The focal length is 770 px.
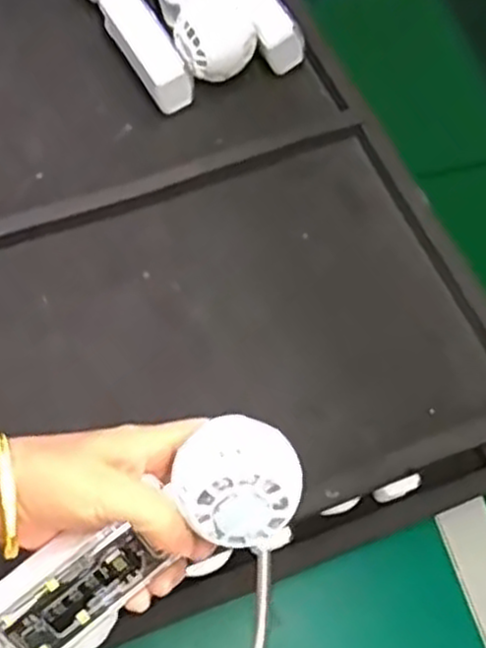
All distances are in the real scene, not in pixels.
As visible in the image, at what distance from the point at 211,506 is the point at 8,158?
36.7 cm

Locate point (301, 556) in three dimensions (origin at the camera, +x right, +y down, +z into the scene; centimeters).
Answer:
(4.3, 17.1, 55.4)

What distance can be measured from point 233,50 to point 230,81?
32 millimetres

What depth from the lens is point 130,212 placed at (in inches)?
23.22

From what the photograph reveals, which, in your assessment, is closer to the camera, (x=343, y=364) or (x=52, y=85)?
(x=343, y=364)

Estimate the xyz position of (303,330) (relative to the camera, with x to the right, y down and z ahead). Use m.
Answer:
(0.043, 0.005, 0.554)

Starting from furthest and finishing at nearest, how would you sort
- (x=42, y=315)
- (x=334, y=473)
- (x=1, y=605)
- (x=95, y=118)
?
1. (x=95, y=118)
2. (x=42, y=315)
3. (x=334, y=473)
4. (x=1, y=605)

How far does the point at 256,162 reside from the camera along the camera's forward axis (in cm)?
62.0

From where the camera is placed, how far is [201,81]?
65.0 cm

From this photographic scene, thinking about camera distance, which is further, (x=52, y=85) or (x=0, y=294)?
(x=52, y=85)

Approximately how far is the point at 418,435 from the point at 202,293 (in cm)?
18.0

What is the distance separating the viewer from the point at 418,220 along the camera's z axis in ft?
2.036

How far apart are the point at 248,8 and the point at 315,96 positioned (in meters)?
0.088

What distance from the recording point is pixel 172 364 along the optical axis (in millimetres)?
523

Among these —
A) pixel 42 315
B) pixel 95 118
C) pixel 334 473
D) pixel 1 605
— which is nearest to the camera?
pixel 1 605

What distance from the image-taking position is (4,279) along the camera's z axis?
551 millimetres

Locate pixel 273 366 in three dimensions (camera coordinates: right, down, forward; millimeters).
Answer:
(20, 30, 533)

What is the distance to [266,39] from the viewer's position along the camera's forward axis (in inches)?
24.70

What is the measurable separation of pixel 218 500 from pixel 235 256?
257 mm

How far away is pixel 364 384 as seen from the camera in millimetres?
537

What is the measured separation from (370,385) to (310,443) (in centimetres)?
6.8

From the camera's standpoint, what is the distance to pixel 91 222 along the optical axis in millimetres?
583

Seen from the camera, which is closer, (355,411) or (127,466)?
(127,466)
